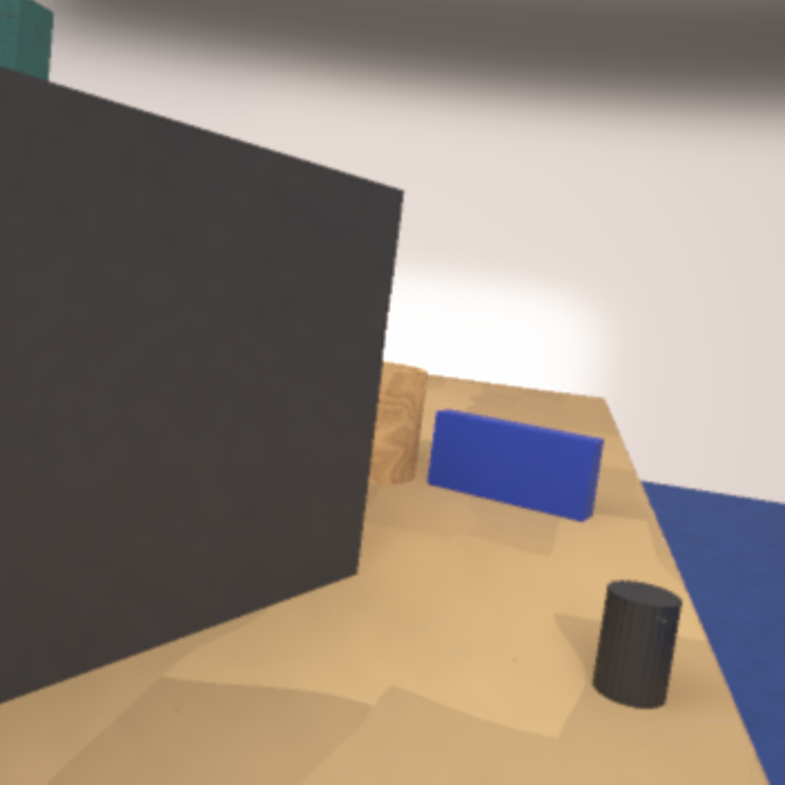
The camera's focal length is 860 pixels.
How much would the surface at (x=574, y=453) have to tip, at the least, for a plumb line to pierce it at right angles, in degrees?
~90 degrees.

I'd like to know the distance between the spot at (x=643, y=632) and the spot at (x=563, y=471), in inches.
~8.9 in.

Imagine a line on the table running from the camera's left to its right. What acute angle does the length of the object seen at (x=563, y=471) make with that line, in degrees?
~29 degrees.

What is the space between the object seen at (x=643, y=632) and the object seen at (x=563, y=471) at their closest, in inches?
~7.8 in.

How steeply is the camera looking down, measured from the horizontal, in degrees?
~7 degrees.

